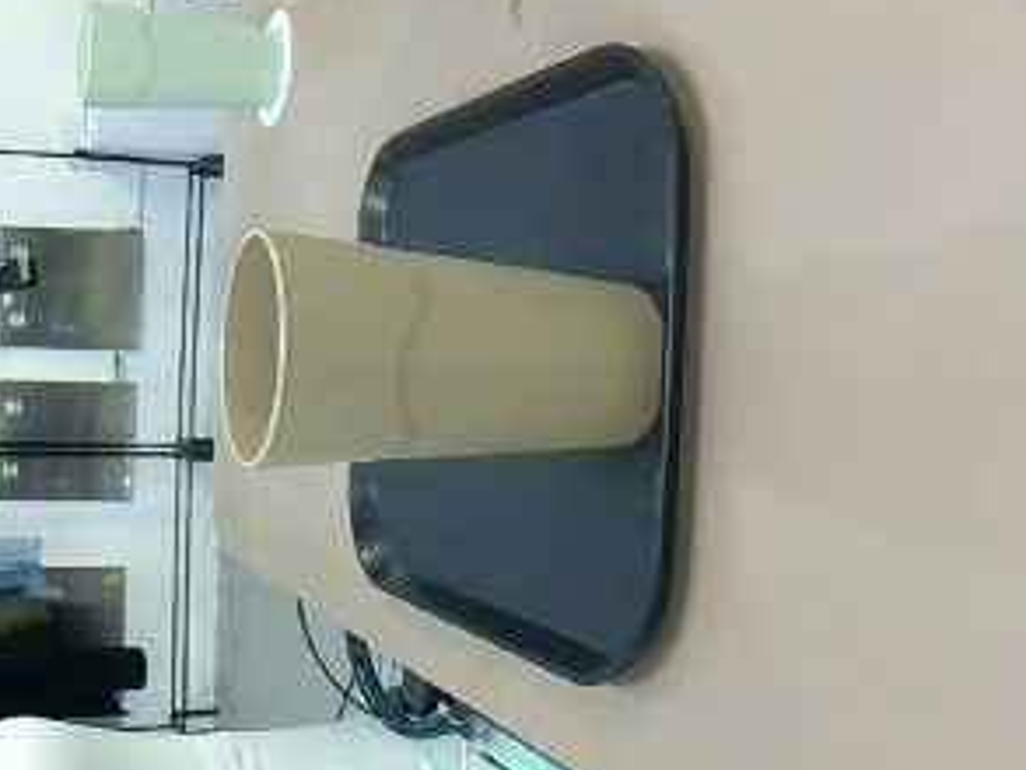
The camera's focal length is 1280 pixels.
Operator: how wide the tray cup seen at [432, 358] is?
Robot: 7.2 cm.
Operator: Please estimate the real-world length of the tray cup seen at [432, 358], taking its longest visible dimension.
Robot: 16.9 cm.
